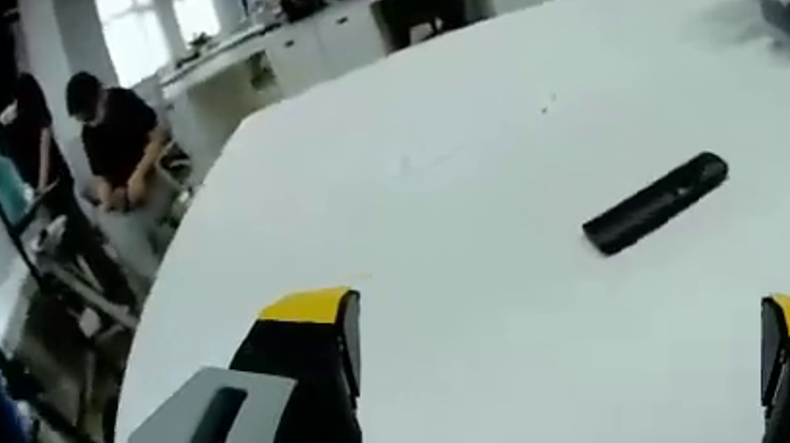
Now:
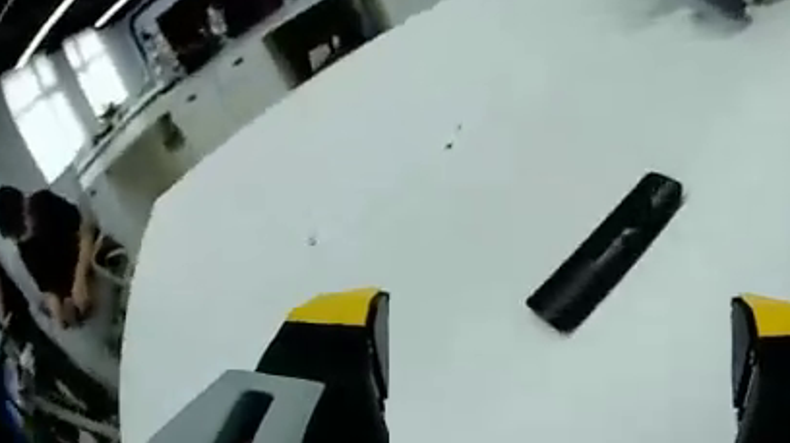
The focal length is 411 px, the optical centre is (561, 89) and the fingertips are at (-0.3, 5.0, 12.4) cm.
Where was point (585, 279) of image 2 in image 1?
[636, 218]
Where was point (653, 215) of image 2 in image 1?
[701, 183]
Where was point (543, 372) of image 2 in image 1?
[583, 283]
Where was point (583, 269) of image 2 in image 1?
[636, 211]
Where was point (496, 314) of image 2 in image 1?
[553, 235]
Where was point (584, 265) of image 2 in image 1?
[637, 207]
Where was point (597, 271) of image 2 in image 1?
[647, 214]
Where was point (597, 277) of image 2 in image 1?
[646, 218]
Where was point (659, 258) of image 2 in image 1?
[699, 215]
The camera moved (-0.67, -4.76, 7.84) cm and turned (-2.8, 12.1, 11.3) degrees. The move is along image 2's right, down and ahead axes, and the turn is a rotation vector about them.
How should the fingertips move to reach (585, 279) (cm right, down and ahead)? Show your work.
Same point in image 1: (636, 218)
Lens distortion: too large to triangulate
Depth by eye ≈ 26.8 cm
Right of the camera ≈ 1.7 cm
Down from the camera ≈ 13.5 cm
From the fingertips = (right, down, depth) - fingertips = (1.7, 13.5, 26.8) - (-0.3, 5.0, 12.4) = (2.0, 8.5, 14.4) cm
Between the fingers? no
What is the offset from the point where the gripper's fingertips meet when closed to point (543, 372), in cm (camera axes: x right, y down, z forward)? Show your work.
Same point in image 1: (583, 283)
Lens distortion: too large to triangulate
Depth by eye ≈ 22.2 cm
Right of the camera ≈ -1.2 cm
Down from the camera ≈ 18.5 cm
From the fingertips = (right, down, depth) - fingertips = (-1.2, 18.5, 22.2) - (-0.3, 5.0, 12.4) = (-0.9, 13.5, 9.8) cm
Between the fingers? no
